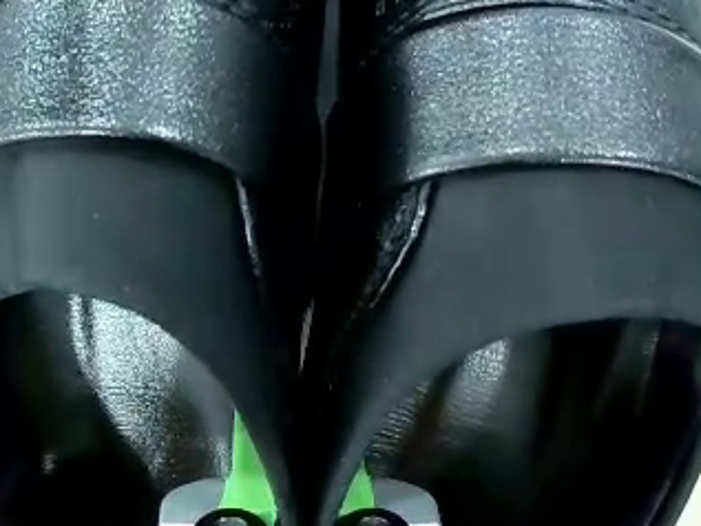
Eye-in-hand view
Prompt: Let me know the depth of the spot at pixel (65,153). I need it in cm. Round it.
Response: 10

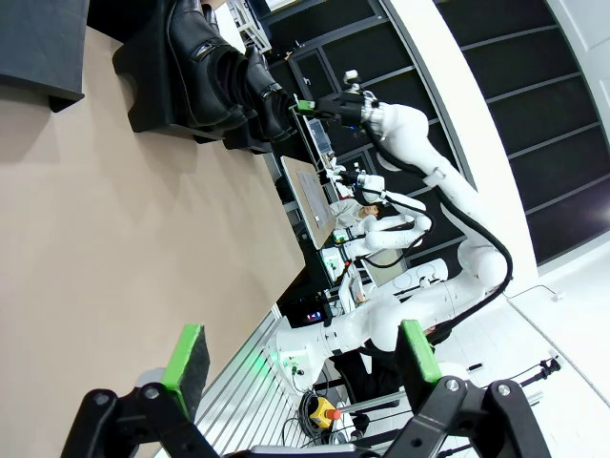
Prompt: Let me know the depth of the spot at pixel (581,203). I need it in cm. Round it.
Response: 375

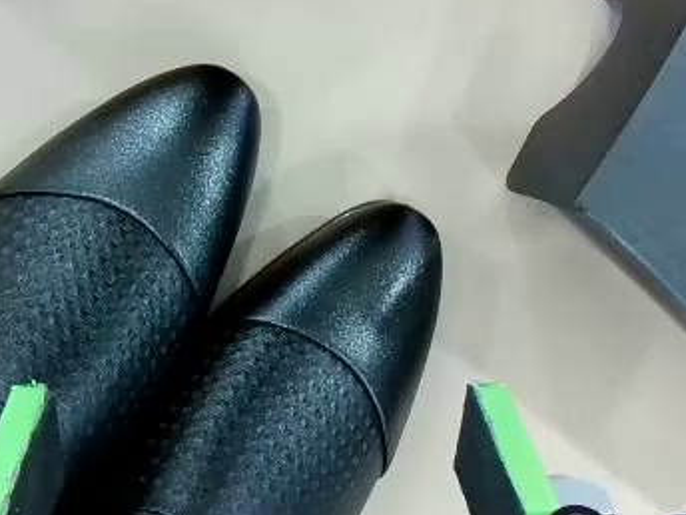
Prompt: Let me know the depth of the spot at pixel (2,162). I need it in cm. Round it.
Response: 24

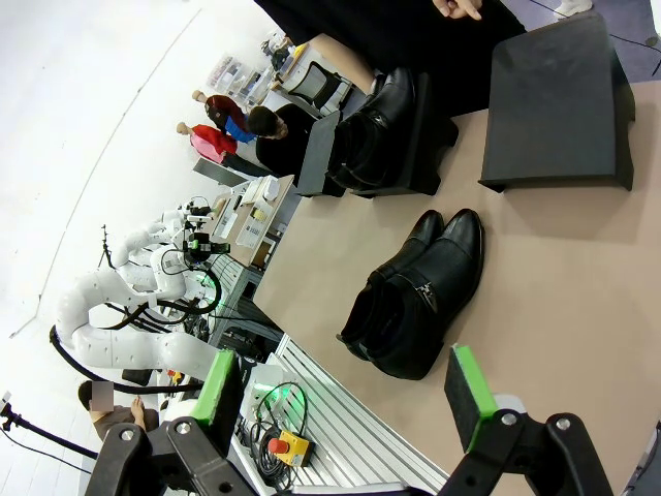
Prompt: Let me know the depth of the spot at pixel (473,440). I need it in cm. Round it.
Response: 10

